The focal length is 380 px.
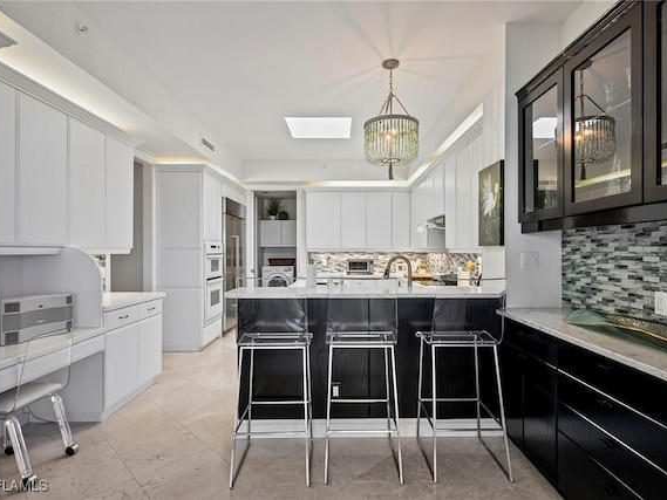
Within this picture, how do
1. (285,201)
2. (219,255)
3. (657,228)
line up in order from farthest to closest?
1. (285,201)
2. (219,255)
3. (657,228)

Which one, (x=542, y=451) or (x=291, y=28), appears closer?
(x=542, y=451)

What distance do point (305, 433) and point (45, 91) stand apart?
2.89 m

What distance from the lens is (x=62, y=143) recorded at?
2871mm

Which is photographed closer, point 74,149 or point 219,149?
point 74,149

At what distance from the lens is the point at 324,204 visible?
258 inches

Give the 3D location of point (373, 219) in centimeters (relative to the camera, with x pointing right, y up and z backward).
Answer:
(69, 53, -652)

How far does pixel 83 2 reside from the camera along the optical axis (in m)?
2.50

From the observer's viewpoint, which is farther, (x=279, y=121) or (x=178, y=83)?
(x=279, y=121)

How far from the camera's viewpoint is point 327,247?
656 centimetres

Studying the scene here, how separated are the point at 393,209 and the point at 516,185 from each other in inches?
152

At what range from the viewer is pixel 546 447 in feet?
6.86

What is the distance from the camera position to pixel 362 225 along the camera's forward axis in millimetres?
6517

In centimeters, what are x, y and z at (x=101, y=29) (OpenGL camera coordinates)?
(-168, 159, -277)

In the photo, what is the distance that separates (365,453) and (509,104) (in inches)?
103

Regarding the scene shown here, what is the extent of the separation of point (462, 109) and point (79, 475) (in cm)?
412

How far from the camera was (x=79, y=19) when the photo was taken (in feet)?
8.52

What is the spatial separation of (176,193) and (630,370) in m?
4.95

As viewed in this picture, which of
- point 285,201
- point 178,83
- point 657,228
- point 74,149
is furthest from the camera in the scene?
point 285,201

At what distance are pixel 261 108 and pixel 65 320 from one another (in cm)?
278

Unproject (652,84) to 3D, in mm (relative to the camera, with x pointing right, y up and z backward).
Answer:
(1335, 692, -1550)

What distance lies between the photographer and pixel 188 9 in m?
2.51

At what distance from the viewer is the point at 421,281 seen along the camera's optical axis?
5.26m
